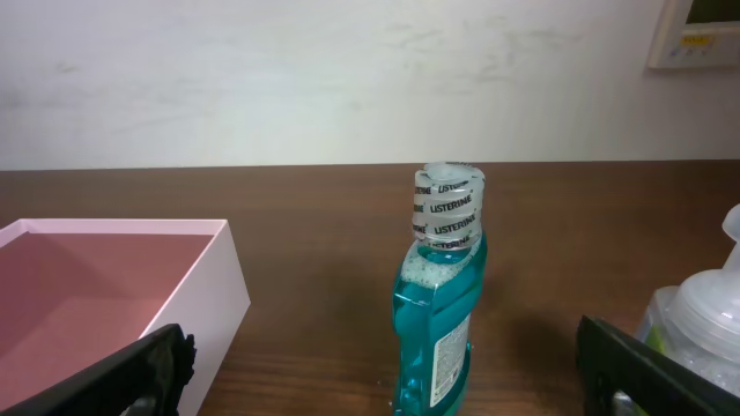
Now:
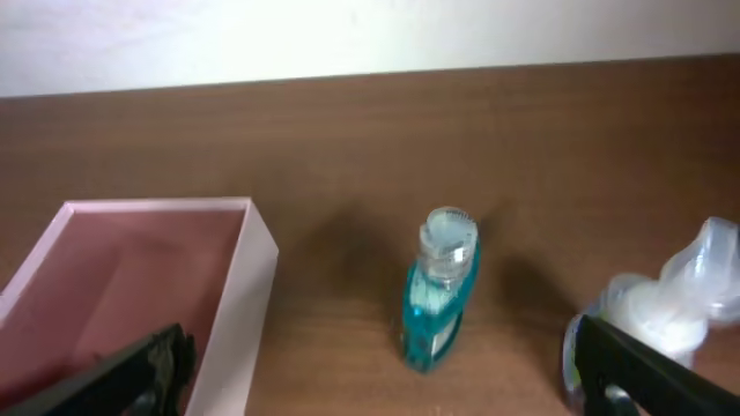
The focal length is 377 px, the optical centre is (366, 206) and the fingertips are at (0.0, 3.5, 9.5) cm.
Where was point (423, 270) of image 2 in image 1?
[419, 237]
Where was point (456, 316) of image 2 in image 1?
[465, 320]
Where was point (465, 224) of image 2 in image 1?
[468, 171]
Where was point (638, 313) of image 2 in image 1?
[707, 301]
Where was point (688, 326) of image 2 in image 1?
out of view
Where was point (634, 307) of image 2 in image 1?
[699, 297]
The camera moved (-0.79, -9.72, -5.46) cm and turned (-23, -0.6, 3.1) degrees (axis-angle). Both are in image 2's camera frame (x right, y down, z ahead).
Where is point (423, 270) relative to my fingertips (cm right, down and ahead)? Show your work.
Same point in image 1: (419, 237)
Lens distortion: small
Without the rotation = (419, 237) rotated by (23, 0.6, -3.1) degrees = (423, 78)
Parallax in y = 78 - 270 = -192 px
Pixels from centre = 78 - 206 = -128 px
Depth = (focal length × move down - pixels from centre × move ahead) / parallax = (377 × (-9.72) - (-128) × (-5.46)) / (-192) = (-3664.44 - 698.88) / (-192) = -4363.32 / (-192) = 22.7 cm
Right of the camera = (x - centre x) × depth / focal length = (423 - 366) × 22.7 / 377 = 3.4 cm
Down from the camera = (y - centre y) × depth / focal length = (270 - 206) × 22.7 / 377 = 3.9 cm
From the fingertips = (right, down, depth) - fingertips = (3.4, 3.9, 22.7) - (0.0, 3.5, 9.5) = (3.4, 0.4, 13.2) cm
Between the fingers? no
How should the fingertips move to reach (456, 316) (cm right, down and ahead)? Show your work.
Same point in image 1: (465, 320)
Lens distortion: small
Without the rotation = (465, 320) rotated by (23, 0.6, -3.1) degrees = (468, 160)
Parallax in y = 160 - 316 = -156 px
Pixels from centre = 160 - 206 = -46 px
Depth = (focal length × move down - pixels from centre × move ahead) / parallax = (377 × (-9.72) - (-46) × (-5.46)) / (-156) = (-3664.44 - 251.16) / (-156) = -3915.6 / (-156) = 25.1 cm
Right of the camera = (x - centre x) × depth / focal length = (456 - 366) × 25.1 / 377 = 6.0 cm
Down from the camera = (y - centre y) × depth / focal length = (316 - 206) × 25.1 / 377 = 7.3 cm
From the fingertips = (right, down, depth) - fingertips = (6.0, 7.3, 25.1) - (0.0, 3.5, 9.5) = (6.0, 3.8, 15.6) cm
Between the fingers? no
